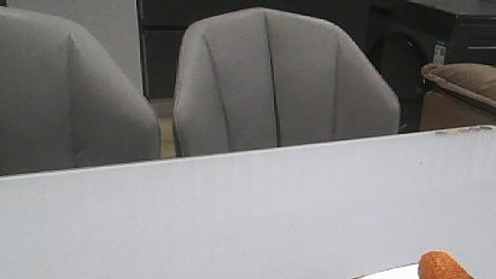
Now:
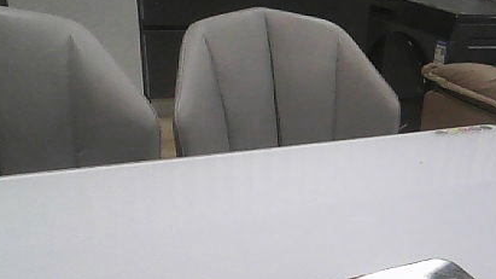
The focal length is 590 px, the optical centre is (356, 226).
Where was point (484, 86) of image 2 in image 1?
[483, 86]
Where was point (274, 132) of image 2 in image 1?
[274, 132]
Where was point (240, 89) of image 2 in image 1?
[240, 90]
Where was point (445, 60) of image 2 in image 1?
[445, 61]
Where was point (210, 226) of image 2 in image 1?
[210, 226]
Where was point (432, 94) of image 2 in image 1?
[432, 94]
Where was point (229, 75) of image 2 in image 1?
[229, 75]
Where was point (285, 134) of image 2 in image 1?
[285, 134]
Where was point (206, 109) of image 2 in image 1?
[206, 109]
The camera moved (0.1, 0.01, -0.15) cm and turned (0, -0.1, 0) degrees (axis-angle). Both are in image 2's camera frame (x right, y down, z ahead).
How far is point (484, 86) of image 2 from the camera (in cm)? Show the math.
In image 1: (483, 86)
Lens distortion: small
With the camera's turn undone = (483, 86) rotated by (0, 0.1, 0) degrees = (484, 86)
Parallax in x = 484 - 484 = 0 px, too small to triangulate
Depth by eye ≈ 186.8 cm
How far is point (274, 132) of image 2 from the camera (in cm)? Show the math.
In image 1: (274, 132)
Lens distortion: small
With the camera's turn undone = (274, 132) rotated by (0, 0.1, 0) degrees = (275, 132)
Parallax in x = 275 - 274 = 1 px, too small to triangulate
Depth by eye ≈ 129.2 cm
